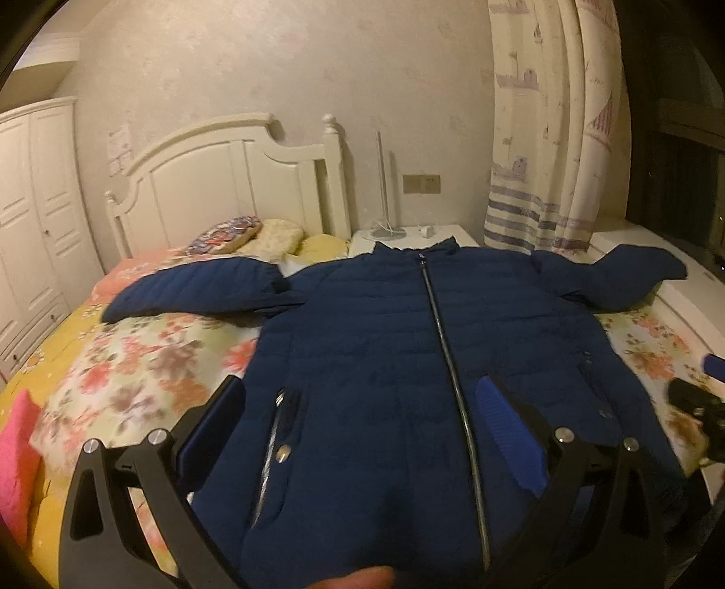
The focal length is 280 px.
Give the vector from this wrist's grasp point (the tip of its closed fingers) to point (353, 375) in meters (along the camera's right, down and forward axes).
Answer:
(-0.009, 0.053, 0.185)

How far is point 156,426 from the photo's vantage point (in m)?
0.24

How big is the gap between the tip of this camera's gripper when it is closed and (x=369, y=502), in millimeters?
142

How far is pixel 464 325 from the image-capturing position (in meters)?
0.37

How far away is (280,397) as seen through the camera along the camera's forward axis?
297 millimetres

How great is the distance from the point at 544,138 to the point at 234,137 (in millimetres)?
1285

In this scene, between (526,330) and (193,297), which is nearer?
(526,330)

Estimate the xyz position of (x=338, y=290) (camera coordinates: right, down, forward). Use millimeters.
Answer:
(-41, -14, 489)

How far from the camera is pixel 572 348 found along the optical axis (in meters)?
0.29

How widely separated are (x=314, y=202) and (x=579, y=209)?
1062mm

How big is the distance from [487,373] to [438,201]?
111.4cm

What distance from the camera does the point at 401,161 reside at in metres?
1.15

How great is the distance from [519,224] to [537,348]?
793 millimetres

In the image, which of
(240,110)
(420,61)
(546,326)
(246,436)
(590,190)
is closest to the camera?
(246,436)

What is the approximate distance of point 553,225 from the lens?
73.4 centimetres

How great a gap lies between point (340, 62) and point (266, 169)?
0.61 meters

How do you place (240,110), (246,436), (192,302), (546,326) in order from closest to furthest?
(246,436) → (546,326) → (192,302) → (240,110)

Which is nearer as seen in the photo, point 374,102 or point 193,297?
point 193,297

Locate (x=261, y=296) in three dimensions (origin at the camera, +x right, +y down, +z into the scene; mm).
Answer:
(-167, -4, 443)

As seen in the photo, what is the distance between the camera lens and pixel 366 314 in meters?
0.42

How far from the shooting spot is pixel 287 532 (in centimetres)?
16.1

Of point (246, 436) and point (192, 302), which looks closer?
point (246, 436)

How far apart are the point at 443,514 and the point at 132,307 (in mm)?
601

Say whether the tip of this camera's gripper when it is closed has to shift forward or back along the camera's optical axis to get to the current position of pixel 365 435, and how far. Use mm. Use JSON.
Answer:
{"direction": "forward", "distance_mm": 114}

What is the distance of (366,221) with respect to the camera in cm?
130.2

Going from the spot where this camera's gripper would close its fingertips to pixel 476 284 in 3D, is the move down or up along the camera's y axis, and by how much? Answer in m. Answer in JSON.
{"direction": "up", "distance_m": 0.059}

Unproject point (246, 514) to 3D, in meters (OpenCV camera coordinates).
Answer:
(-0.100, 0.186, 0.173)
